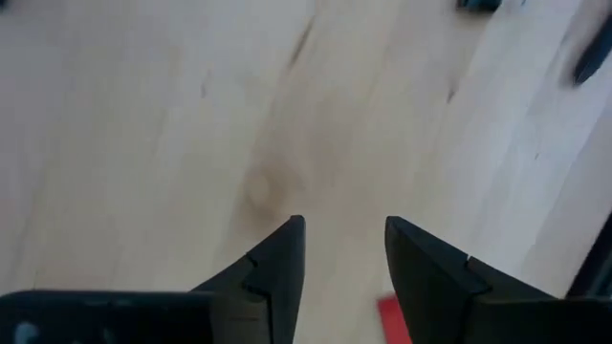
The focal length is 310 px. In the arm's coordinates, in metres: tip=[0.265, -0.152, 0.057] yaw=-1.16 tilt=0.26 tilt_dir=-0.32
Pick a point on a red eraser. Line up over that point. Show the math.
Red eraser: at (392, 316)
Spot straight below the gripper: (308, 193)
Gap right in the image: about 0.053 m
Gap up in the image: about -0.082 m
Image right, in the arm's axes = (cos(yaw), sin(yaw)) = (cos(-1.16), sin(-1.16)) = (0.399, -0.917)
Image up, in the arm's axes = (-sin(yaw), cos(yaw)) = (0.917, 0.399)
Move = gap right * image right + gap up * image up = 0.053 * (0.399, -0.917) + (-0.082) * (0.917, 0.399) = (-0.054, -0.081) m
Goal = tip + move = (0.265, -0.152) + (-0.054, -0.081) = (0.211, -0.233) m
Distance to move = sqrt((-0.054)^2 + (-0.081)^2) = 0.097 m
Lined up to begin with (within 0.02 m)? 0.097 >= 0.02, so no
